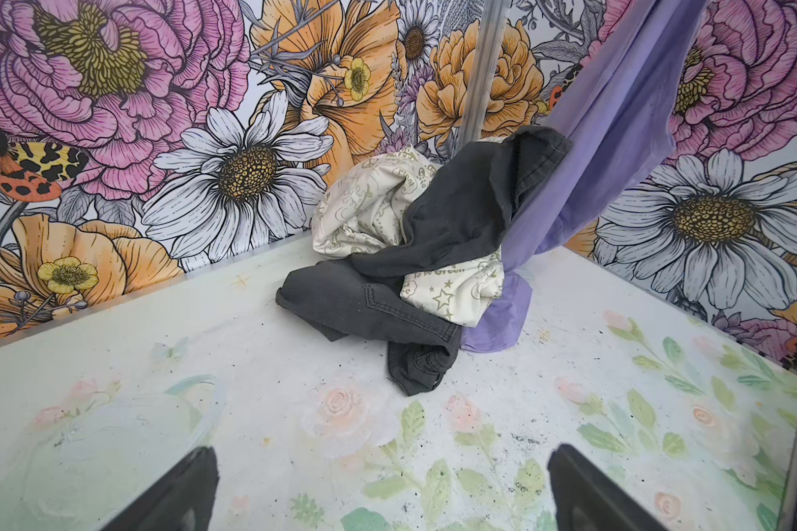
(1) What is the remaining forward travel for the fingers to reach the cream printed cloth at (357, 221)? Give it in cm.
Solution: ~43.8 cm
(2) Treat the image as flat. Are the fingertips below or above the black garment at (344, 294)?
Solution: Below
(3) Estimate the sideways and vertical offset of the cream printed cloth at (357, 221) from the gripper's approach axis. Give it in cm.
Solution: Left: 3.5 cm / down: 8.0 cm
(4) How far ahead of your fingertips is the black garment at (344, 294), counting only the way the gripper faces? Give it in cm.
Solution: ~33.2 cm
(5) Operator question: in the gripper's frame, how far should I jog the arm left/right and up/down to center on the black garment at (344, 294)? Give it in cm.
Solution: Left: 4.9 cm / down: 14.0 cm
